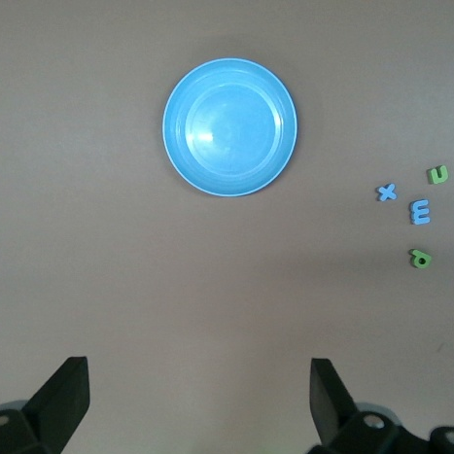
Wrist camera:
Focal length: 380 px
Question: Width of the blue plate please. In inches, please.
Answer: 7.7 inches

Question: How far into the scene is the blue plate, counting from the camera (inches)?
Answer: 22.5 inches

